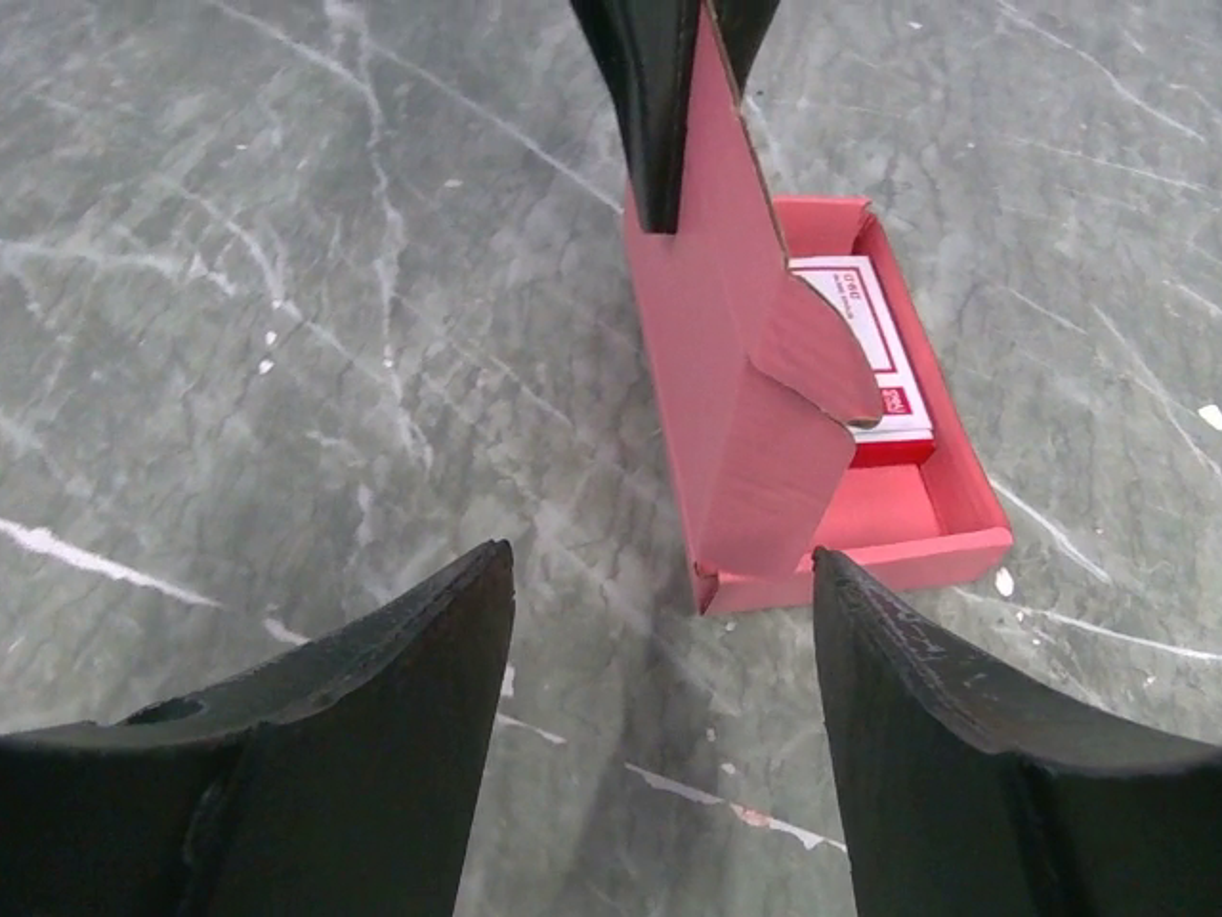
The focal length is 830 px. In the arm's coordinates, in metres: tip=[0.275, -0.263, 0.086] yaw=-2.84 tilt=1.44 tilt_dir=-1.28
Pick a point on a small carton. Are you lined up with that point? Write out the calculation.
Small carton: pixel (896, 444)
Where the gripper would land if it went straight down: (647, 682)
Offset right in the picture ≈ 0.069 m
Offset up in the picture ≈ 0.066 m
Picture right, in the arm's axes = (cos(yaw), sin(yaw)) = (cos(-2.84), sin(-2.84)) = (-0.955, -0.297)
Picture up, in the arm's axes = (-sin(yaw), cos(yaw)) = (0.297, -0.955)
Move = offset right × picture right + offset up × picture up = 0.069 × (-0.955, -0.297) + 0.066 × (0.297, -0.955) = (-0.046, -0.084) m
Goal = tip + move = (0.275, -0.263) + (-0.046, -0.084) = (0.229, -0.347) m
Distance to move = √((-0.046)² + (-0.084)²) = 0.096 m
Lined up (within 0.02 m)? 0.096 ≥ 0.02, so no
